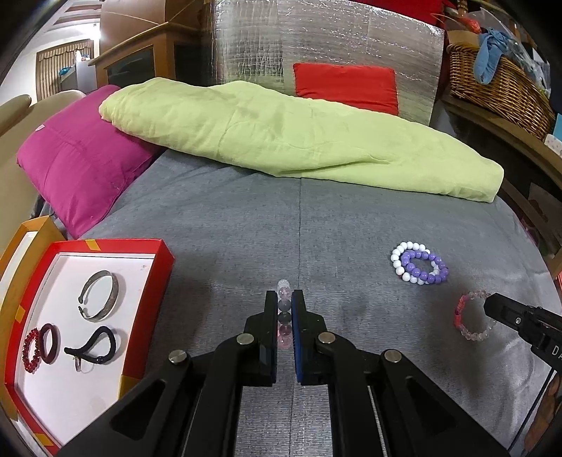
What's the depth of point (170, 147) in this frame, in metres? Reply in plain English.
Measured from the camera, point (170, 147) is 0.319m away.
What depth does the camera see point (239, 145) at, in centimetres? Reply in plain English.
The depth of point (239, 145) is 30.6cm.
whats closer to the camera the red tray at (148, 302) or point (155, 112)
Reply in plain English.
Looking at the red tray at (148, 302) and point (155, 112), the camera sits closer to the red tray at (148, 302).
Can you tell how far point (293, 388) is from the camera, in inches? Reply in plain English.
From the lens, point (293, 388) is about 5.2in away.
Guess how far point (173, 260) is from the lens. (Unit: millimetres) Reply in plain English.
Point (173, 260) has a depth from the camera of 201mm.
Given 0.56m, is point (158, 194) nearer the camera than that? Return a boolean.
true
